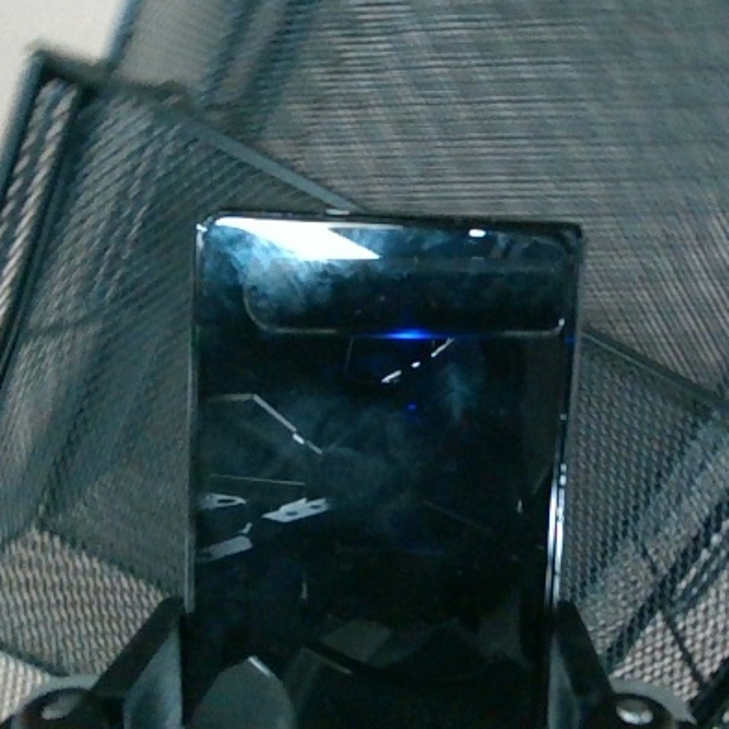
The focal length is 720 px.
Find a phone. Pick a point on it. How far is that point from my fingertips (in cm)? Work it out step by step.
Where the fingertips would meet: at (373, 626), depth: about 16.4 cm
Phone: at (382, 389), depth: about 13.0 cm
Forward = object depth - fingertip depth = 13.0 - 16.4 = -3.4 cm
Right of the fingertips: about 0.4 cm
Down from the fingertips: about -5.5 cm
Total distance = sqrt(forward^2 + right^2 + down^2) = sqrt((-3.4)^2 + 0.4^2 + (-5.5)^2) = 6.5 cm
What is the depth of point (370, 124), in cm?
30.2
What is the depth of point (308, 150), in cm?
30.7
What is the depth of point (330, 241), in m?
0.127
